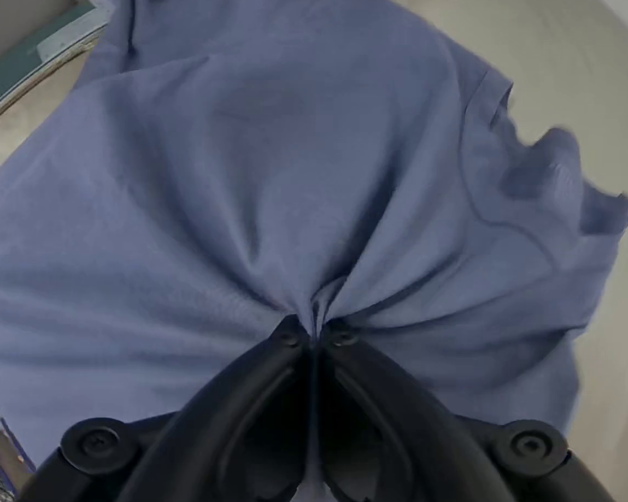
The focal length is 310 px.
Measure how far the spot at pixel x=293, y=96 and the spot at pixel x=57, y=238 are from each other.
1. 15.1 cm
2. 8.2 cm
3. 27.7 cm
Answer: 1.
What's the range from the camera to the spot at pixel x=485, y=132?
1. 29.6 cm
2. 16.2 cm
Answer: 2.
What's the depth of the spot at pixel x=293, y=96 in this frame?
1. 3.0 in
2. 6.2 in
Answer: 2.
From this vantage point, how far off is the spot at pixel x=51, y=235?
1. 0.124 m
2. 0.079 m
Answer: 1.
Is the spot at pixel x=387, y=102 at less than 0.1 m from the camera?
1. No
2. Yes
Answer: 1.
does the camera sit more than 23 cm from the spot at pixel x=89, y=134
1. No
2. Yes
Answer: 1.
